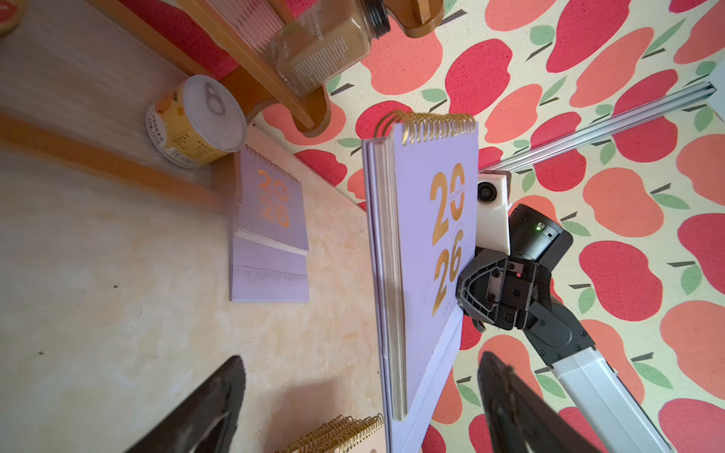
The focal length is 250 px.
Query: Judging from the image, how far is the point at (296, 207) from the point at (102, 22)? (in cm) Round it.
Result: 30 cm
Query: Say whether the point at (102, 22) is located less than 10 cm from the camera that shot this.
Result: No
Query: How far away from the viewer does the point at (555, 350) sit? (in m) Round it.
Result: 0.26 m
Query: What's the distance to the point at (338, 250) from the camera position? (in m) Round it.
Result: 0.59 m
